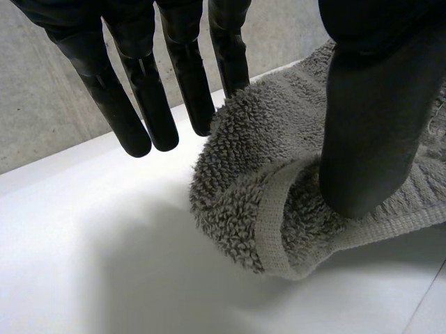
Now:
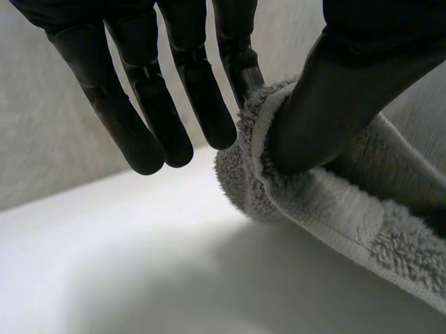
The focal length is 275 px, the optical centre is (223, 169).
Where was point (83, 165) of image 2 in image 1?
[75, 124]
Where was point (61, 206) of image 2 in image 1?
[59, 162]
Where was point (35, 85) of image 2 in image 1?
[10, 38]
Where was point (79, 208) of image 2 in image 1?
[77, 161]
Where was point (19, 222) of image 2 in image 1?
[18, 180]
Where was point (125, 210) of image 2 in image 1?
[125, 156]
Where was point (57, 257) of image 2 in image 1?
[63, 199]
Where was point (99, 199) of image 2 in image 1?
[96, 152]
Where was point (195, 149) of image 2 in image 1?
hidden
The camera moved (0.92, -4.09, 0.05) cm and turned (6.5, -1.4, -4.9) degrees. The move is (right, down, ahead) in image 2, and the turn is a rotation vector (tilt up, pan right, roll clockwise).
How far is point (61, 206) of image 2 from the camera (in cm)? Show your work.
Same point in image 1: (59, 162)
Lens distortion: small
With the camera's turn undone = (59, 162) rotated by (-6.5, 1.4, 4.9) degrees = (68, 180)
Parallax in y = 180 − 206 = -26 px
Pixels from centre = 180 − 169 = 11 px
Depth = (focal length × move down − pixels from centre × move ahead) / parallax = (275 × (-4.09) − 11 × 0.05) / (-26) = (-1124.75 − 0.55) / (-26) = -1125.3 / (-26) = 43.3 cm
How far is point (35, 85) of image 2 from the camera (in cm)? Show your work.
Same point in image 1: (10, 38)
Lens distortion: small
With the camera's turn undone = (10, 38) rotated by (-6.5, 1.4, 4.9) degrees = (40, 60)
Parallax in y = 60 − 85 = -25 px
Pixels from centre = 60 − 169 = -109 px
Depth = (focal length × move down − pixels from centre × move ahead) / parallax = (275 × (-4.09) − (-109) × 0.05) / (-25) = (-1124.75 − (-5.45)) / (-25) = -1119.3 / (-25) = 44.8 cm
